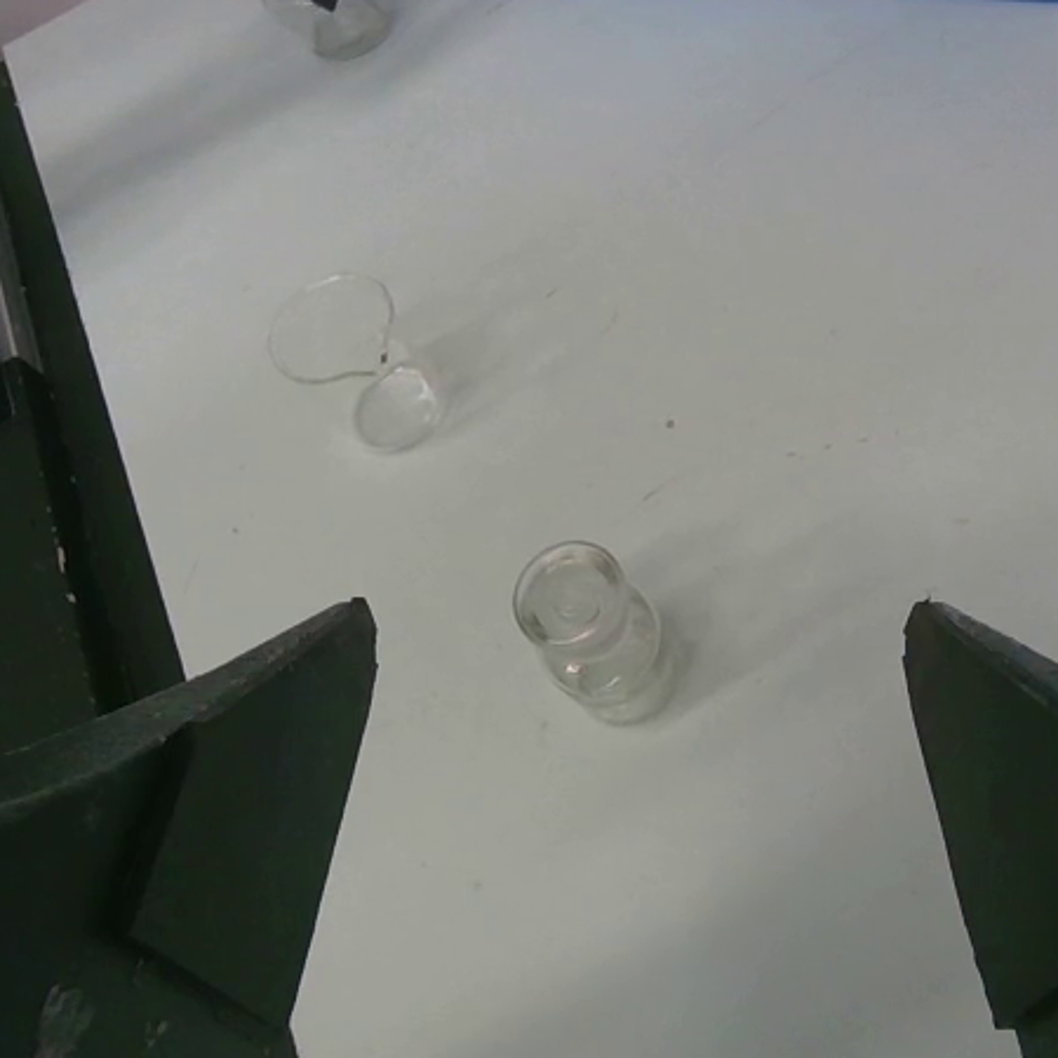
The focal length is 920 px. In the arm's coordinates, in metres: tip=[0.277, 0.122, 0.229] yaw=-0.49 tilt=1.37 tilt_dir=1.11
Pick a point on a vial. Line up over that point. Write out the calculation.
Vial: at (596, 631)
Going straight down, the gripper lands at: (739, 833)
Error right in the picture ≈ -0.036 m
Error up in the picture ≈ 0.051 m
Picture right, in the arm's axes = (cos(yaw), sin(yaw)) = (cos(-0.49), sin(-0.49)) = (0.882, -0.471)
Picture up, in the arm's axes = (-sin(yaw), cos(yaw)) = (0.471, 0.882)
Move = error right × picture right + error up × picture up = -0.036 × (0.882, -0.471) + 0.051 × (0.471, 0.882) = (-0.008, 0.062) m
Goal = tip + move = (0.277, 0.122) + (-0.008, 0.062) = (0.269, 0.184) m
Distance to move = √((-0.008)² + 0.062²) = 0.063 m
Lined up to begin with (within 0.02 m)? 0.063 ≥ 0.02, so no
